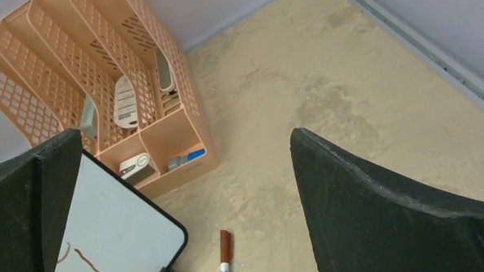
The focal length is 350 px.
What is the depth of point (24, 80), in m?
0.67
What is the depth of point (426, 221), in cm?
6.5
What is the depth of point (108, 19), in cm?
68.7
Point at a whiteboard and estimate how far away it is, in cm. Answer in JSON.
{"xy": [124, 240], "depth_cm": 44.1}
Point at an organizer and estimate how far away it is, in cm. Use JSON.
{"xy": [81, 37], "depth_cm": 70.3}
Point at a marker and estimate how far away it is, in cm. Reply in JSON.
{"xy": [224, 241], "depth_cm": 45.8}
